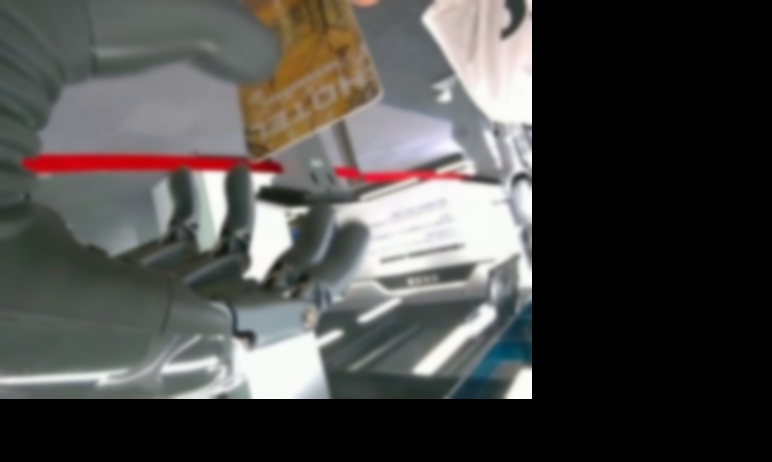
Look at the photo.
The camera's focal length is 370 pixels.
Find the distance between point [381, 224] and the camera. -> 8.06 m, roughly.
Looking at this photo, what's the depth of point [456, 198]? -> Around 7.00 m.
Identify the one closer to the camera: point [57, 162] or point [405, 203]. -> That would be point [57, 162].
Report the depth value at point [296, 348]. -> Looks like 3.67 m.
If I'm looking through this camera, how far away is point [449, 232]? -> The camera is 7.08 m from point [449, 232].
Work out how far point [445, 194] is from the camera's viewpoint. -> Looks like 7.14 m.
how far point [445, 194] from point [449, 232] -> Somewhere around 0.76 m.
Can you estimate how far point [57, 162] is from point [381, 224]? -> 7.79 m
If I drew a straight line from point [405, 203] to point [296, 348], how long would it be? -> Around 5.00 m.
